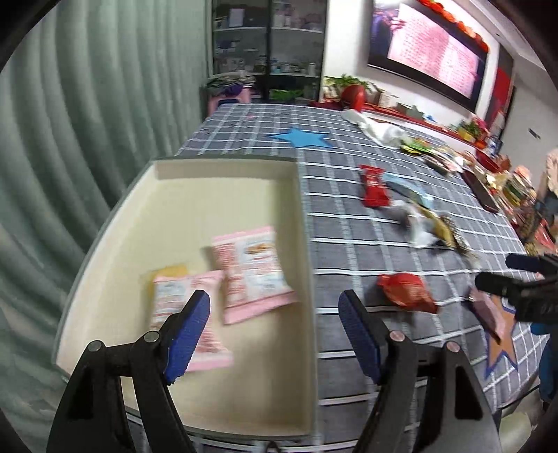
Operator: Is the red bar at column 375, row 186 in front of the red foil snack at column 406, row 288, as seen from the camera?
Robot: no
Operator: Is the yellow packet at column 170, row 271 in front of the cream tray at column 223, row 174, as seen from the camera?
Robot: yes
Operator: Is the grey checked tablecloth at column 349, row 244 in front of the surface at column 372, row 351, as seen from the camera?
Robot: no
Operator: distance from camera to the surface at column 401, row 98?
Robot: It's about 64.0 in away.
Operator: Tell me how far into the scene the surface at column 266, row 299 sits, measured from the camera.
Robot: Roughly 6.0 in.
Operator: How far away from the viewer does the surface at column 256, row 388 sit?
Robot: About 4.7 in from the camera.
